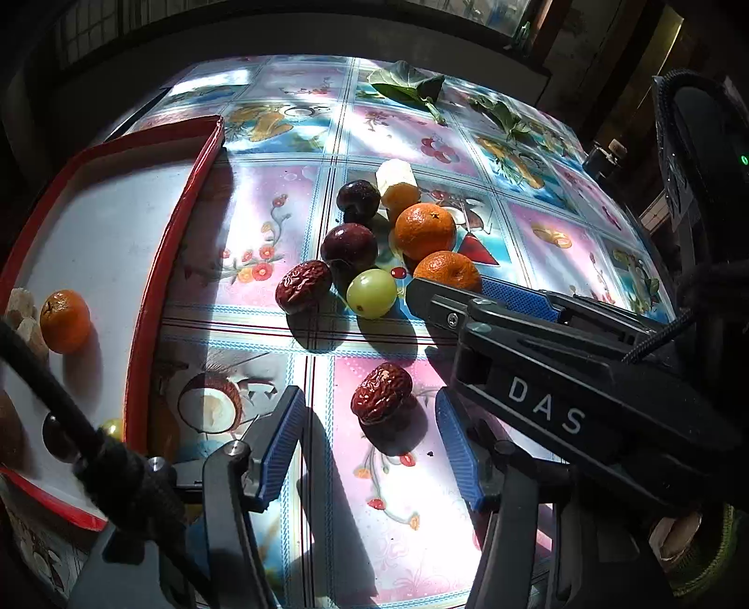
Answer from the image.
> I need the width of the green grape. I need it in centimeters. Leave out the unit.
2.5
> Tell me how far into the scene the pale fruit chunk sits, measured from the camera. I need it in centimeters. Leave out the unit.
17.2
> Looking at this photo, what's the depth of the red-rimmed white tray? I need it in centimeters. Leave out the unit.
13.4
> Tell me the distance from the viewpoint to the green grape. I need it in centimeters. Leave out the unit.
13.5
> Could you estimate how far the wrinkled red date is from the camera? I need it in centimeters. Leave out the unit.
11.5
